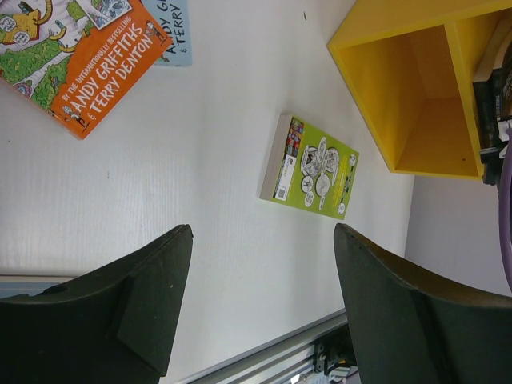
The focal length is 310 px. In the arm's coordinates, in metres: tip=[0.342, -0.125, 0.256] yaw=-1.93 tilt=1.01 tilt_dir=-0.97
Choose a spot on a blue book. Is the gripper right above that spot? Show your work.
Blue book: pixel (170, 12)
Spot straight below the gripper: (112, 194)
Gap right in the picture ≈ 0.058 m
Gap up in the picture ≈ 0.190 m
Picture right, in the arm's axes = (cos(yaw), sin(yaw)) = (cos(-1.93), sin(-1.93)) = (-0.352, -0.936)
Picture up, in the arm's axes = (-sin(yaw), cos(yaw)) = (0.936, -0.352)
Move = gap right · picture right + gap up · picture up = 0.058 · (-0.352, -0.936) + 0.190 · (0.936, -0.352) = (0.157, -0.121) m
Target = tip + move = (0.342, -0.125) + (0.157, -0.121) = (0.499, -0.246) m
Length of the move = √(0.157² + (-0.121)²) = 0.198 m
Lined up (within 0.02 m)? 0.198 ≥ 0.02, so no
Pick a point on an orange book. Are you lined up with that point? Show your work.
Orange book: pixel (74, 55)
Spot straight below the gripper: (112, 194)
Gap right in the picture ≈ -0.038 m
Gap up in the picture ≈ 0.120 m
Picture right, in the arm's axes = (cos(yaw), sin(yaw)) = (cos(-1.93), sin(-1.93)) = (-0.352, -0.936)
Picture up, in the arm's axes = (-sin(yaw), cos(yaw)) = (0.936, -0.352)
Move = gap right · picture right + gap up · picture up = -0.038 · (-0.352, -0.936) + 0.120 · (0.936, -0.352) = (0.126, -0.007) m
Target = tip + move = (0.342, -0.125) + (0.126, -0.007) = (0.468, -0.132) m
Length of the move = √(0.126² + (-0.007)²) = 0.126 m
Lined up (within 0.02 m)? 0.126 ≥ 0.02, so no
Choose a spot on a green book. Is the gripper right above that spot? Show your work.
Green book: pixel (310, 174)
Spot straight below the gripper: (112, 194)
Gap right in the picture ≈ 0.290 m
Gap up in the picture ≈ 0.012 m
Picture right, in the arm's axes = (cos(yaw), sin(yaw)) = (cos(-1.93), sin(-1.93)) = (-0.352, -0.936)
Picture up, in the arm's axes = (-sin(yaw), cos(yaw)) = (0.936, -0.352)
Move = gap right · picture right + gap up · picture up = 0.290 · (-0.352, -0.936) + 0.012 · (0.936, -0.352) = (-0.091, -0.276) m
Target = tip + move = (0.342, -0.125) + (-0.091, -0.276) = (0.251, -0.401) m
Length of the move = √((-0.091)² + (-0.276)²) = 0.291 m
Lined up (within 0.02 m)? 0.291 ≥ 0.02, so no
